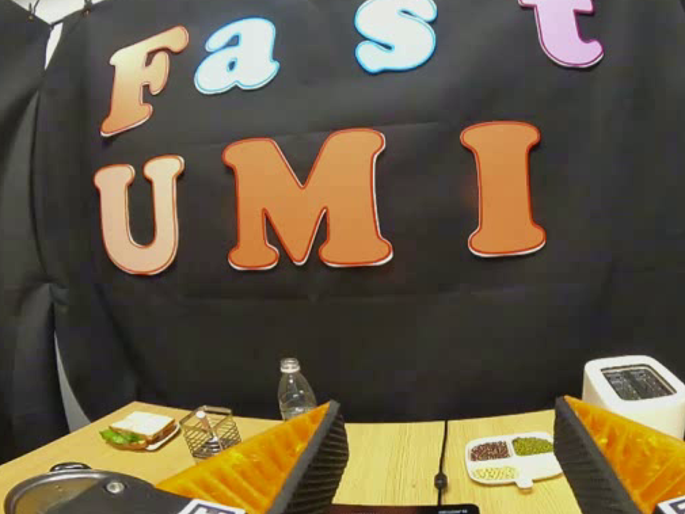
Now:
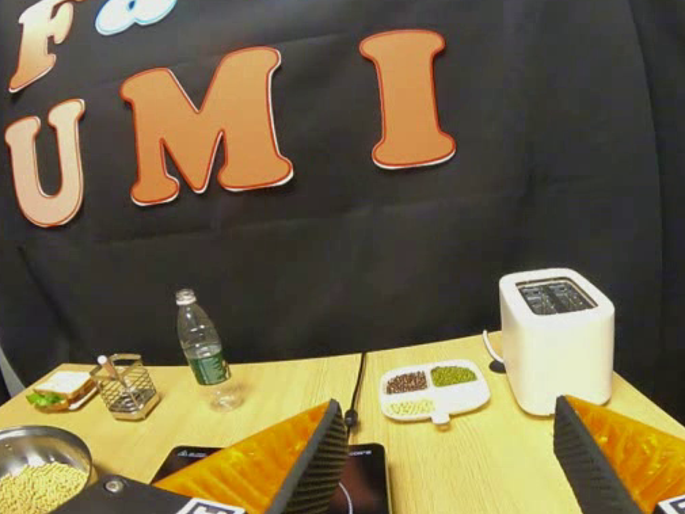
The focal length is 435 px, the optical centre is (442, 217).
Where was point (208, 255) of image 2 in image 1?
[302, 322]
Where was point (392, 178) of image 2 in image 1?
[485, 264]
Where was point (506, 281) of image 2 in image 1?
[591, 366]
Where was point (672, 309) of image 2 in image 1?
out of view
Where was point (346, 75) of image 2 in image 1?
[446, 163]
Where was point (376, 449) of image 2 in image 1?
[471, 508]
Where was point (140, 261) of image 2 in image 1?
[231, 319]
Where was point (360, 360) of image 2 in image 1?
[443, 427]
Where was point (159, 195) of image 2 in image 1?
[258, 262]
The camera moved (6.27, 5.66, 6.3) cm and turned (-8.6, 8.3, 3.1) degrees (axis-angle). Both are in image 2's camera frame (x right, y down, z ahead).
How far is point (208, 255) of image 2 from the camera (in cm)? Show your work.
Same point in image 1: (302, 322)
Lens distortion: too large to triangulate
Depth ≈ 80.1 cm
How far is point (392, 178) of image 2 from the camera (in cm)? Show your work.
Same point in image 1: (485, 264)
Lens distortion: too large to triangulate
Depth ≈ 84.6 cm
